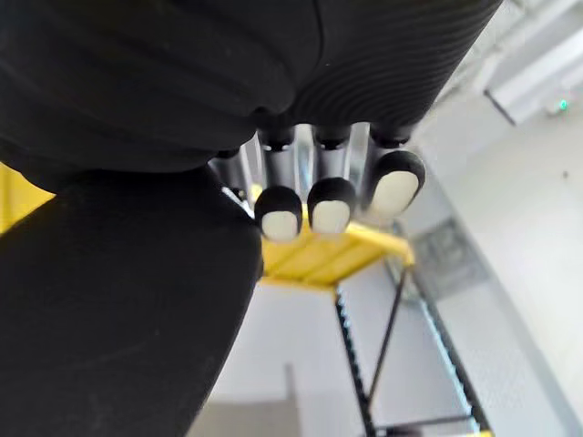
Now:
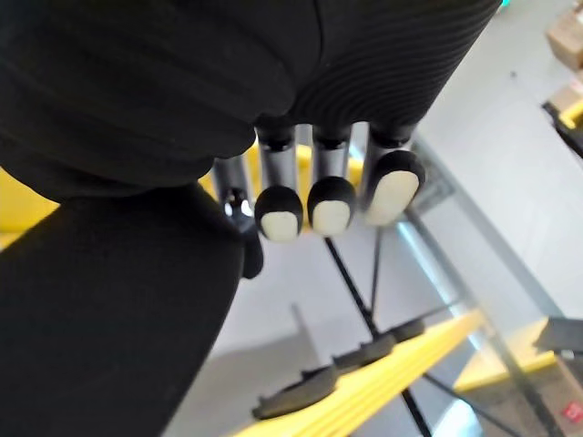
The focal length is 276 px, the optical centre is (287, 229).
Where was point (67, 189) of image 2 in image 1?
on the gripper
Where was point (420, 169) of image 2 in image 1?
on the gripper
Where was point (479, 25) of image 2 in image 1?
on the gripper
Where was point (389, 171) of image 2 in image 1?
on the gripper
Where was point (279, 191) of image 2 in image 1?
on the gripper
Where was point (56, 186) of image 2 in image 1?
on the gripper
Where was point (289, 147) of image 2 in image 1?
on the gripper
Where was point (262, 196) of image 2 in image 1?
on the gripper
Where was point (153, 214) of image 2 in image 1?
on the gripper
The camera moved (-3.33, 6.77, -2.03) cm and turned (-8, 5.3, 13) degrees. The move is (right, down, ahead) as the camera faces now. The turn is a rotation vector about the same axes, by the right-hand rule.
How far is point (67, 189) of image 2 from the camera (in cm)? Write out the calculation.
Same point in image 1: it moves with the camera, so can't triangulate
Depth ≈ 6.4 cm
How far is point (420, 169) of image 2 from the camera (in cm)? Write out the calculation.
Same point in image 1: it moves with the camera, so can't triangulate
Depth ≈ 10.0 cm
